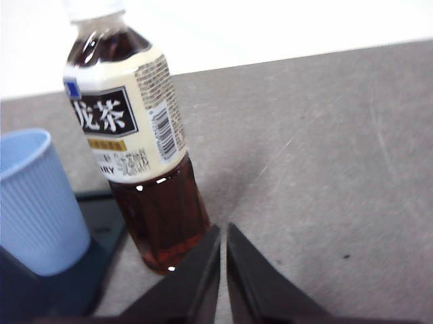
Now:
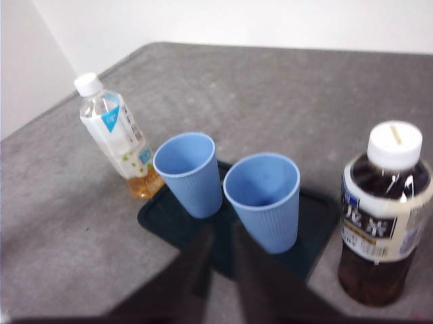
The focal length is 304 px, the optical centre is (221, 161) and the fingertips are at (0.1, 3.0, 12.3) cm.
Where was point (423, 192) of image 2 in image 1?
[145, 51]
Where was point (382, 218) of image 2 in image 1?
[107, 93]
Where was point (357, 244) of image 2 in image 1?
[114, 166]
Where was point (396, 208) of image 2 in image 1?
[117, 72]
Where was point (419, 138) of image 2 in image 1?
out of view
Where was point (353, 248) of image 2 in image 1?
[115, 178]
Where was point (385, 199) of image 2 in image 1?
[99, 63]
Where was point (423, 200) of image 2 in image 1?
[146, 58]
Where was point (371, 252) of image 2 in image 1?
[131, 168]
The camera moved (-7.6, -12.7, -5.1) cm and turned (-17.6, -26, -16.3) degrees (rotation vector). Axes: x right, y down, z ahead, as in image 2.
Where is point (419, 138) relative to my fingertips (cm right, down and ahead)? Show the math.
Match in image 1: out of view, so can't triangulate
Depth ~ 19.7 cm
Right of the camera = (x - centre x) * depth / focal length = (419 - 221) * 19.7 / 304 = 12.8 cm
Down from the camera = (y - centre y) * depth / focal length = (138 - 161) * 19.7 / 304 = -1.5 cm
Offset = (right, down, depth) - fingertips = (12.8, -1.5, 19.7) - (0.1, 3.0, 12.3) = (12.7, -4.5, 7.4) cm
Between the fingers? no
